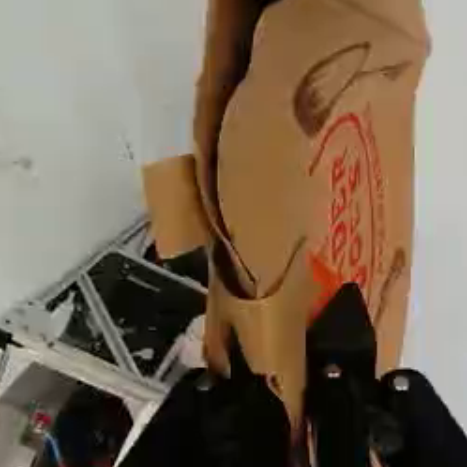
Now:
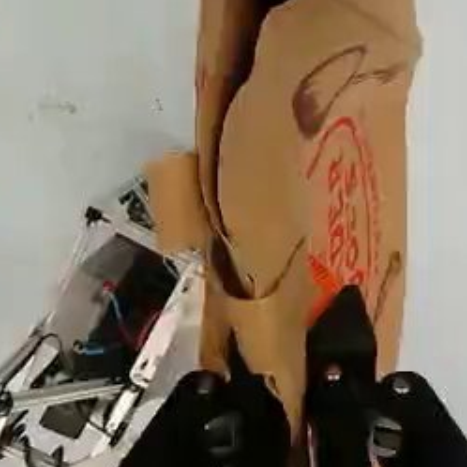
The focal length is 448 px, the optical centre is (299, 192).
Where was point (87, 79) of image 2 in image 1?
[41, 126]
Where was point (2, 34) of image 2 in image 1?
out of view
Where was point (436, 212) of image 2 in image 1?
out of view
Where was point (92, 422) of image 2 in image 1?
out of view
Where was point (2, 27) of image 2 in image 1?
out of view
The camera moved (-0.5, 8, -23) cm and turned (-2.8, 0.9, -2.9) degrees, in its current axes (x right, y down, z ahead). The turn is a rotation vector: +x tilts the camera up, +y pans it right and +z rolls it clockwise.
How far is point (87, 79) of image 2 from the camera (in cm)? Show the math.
Same point in image 1: (41, 126)
Lens distortion: small
Without the rotation = (41, 126) rotated by (2.8, -0.9, 2.9) degrees = (33, 89)
Disparity in x = 33 − 87 = -54 px
Pixels from centre = 33 − 299 = -266 px
Depth = (focal length × move right − pixels from centre × move ahead) ÷ disparity = (448 × (-0.5) − (-266) × (-23)) ÷ (-54) = (-224 − 6118) ÷ (-54) = -6342 ÷ (-54) = 117.4 cm
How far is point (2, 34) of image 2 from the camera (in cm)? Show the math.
Same point in image 1: out of view, so can't triangulate
Depth ≈ 115.9 cm
